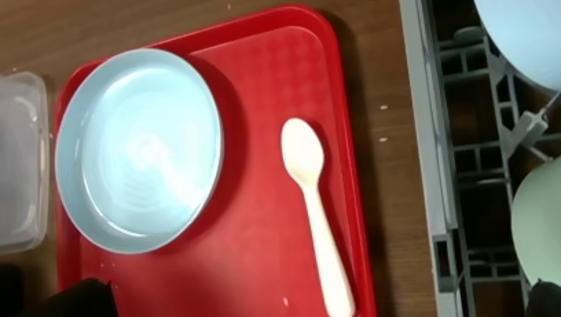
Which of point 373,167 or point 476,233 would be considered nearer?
point 476,233

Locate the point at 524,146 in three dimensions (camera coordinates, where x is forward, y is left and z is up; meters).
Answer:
(0.286, -0.164, 0.008)

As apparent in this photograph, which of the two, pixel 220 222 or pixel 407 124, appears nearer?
pixel 407 124

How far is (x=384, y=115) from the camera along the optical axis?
344 millimetres

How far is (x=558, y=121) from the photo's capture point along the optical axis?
0.285m

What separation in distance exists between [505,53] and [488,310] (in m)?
0.179

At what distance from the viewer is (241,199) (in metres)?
0.386

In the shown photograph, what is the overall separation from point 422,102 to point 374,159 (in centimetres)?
11.1

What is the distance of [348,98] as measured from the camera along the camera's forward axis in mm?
357

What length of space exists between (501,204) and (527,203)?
0.072m

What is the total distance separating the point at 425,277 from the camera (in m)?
0.321

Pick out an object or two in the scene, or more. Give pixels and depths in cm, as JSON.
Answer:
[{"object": "dishwasher rack", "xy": [432, 167], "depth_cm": 23.3}, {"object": "plate", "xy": [139, 150], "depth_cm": 43.1}]

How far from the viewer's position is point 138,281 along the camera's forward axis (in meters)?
0.422

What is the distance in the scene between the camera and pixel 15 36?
1.719ft

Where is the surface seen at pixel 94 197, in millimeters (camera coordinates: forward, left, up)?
(447, 178, -37)

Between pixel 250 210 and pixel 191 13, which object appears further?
pixel 191 13

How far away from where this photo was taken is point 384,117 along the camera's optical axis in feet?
1.129

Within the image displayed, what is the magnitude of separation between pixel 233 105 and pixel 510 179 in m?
0.233
